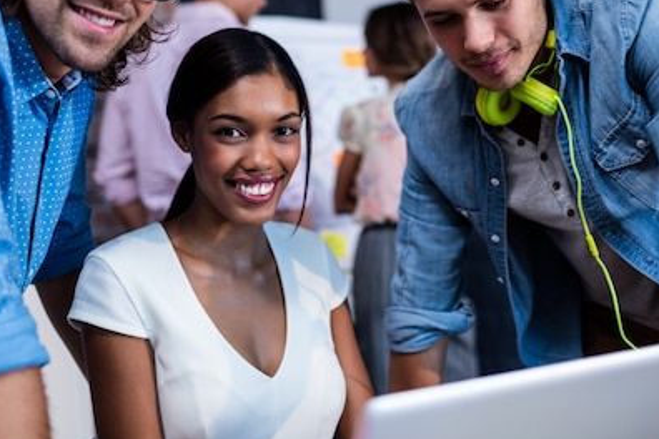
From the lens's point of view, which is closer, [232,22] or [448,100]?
[448,100]

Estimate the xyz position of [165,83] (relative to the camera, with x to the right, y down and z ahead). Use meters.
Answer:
(-0.48, -0.40, 2.82)

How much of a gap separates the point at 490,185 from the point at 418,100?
0.63ft

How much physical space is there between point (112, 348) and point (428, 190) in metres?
0.56

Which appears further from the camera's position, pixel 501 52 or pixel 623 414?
pixel 501 52

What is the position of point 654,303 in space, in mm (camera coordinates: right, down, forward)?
(520, 134, 1519)

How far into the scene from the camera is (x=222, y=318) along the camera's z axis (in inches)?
59.9

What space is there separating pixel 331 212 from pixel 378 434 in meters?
3.02

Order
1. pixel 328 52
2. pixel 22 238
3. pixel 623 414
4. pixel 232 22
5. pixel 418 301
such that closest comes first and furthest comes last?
pixel 623 414
pixel 22 238
pixel 418 301
pixel 232 22
pixel 328 52

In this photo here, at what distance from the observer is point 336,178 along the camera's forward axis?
11.3 feet

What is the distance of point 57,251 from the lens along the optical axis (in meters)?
1.56

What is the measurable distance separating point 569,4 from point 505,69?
177mm

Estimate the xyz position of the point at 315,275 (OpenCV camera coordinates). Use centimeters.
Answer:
(-2, 10, 167)

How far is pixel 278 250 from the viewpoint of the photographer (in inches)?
66.1

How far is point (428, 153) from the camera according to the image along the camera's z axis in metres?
1.55

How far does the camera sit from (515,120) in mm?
1493

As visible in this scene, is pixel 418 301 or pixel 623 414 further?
pixel 418 301

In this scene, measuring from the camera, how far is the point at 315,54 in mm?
3720

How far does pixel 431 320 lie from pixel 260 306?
29 cm

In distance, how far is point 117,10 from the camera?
120 cm

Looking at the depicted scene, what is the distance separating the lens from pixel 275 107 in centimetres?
161

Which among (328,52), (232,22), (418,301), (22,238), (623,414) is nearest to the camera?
(623,414)

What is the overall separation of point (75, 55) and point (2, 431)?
0.53 meters
